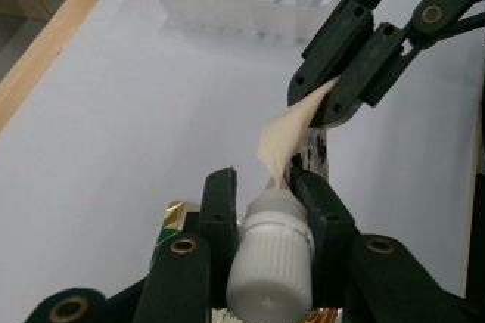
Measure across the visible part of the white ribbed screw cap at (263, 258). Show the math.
Physical size ≈ 1.8 cm
Edges: (234, 258), (309, 260)
Size in pixels = √((309 − 234)² + (260 − 258)²) = 75 px
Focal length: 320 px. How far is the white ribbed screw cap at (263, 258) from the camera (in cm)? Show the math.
Distance from the camera = focal length × physical size / size in pixels = 320 × 1.8 / 75 = 7.7 cm
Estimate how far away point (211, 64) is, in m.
0.377
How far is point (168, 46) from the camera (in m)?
0.402
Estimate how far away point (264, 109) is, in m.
0.336
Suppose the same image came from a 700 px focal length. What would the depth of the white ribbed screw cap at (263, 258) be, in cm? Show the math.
Distance from the camera = focal length × physical size / size in pixels = 700 × 1.8 / 75 = 16.8 cm
